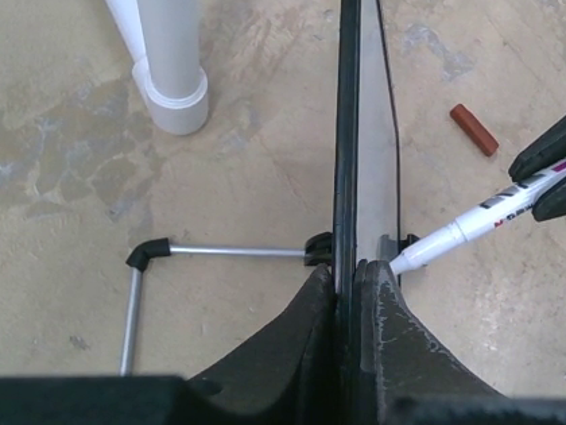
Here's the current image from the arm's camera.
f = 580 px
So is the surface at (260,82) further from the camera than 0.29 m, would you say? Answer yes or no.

Yes.

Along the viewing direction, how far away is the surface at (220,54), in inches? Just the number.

15.4

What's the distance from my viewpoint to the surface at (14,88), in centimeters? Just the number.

37.2

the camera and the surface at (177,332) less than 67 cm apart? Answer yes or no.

Yes.

